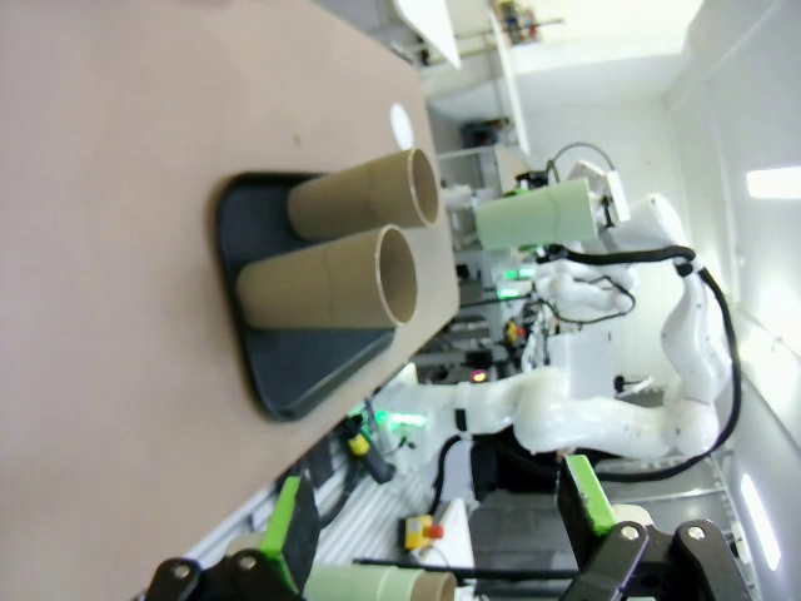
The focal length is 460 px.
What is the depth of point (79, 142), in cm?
26.3
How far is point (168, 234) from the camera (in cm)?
34.8
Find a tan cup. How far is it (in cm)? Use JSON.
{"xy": [393, 188], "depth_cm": 43.5}
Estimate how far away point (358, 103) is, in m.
0.697
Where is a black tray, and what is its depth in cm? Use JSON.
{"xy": [295, 366], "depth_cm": 49.5}
